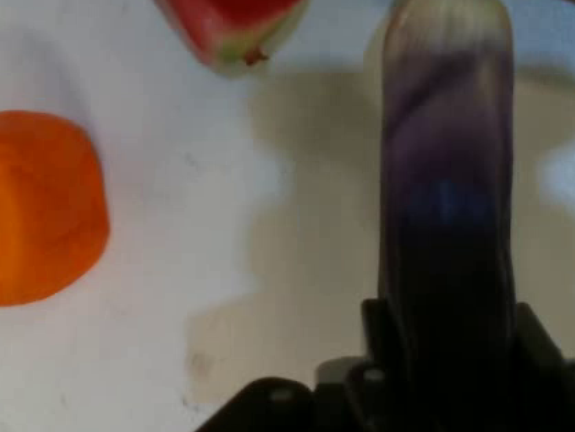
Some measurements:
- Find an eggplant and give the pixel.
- (450, 193)
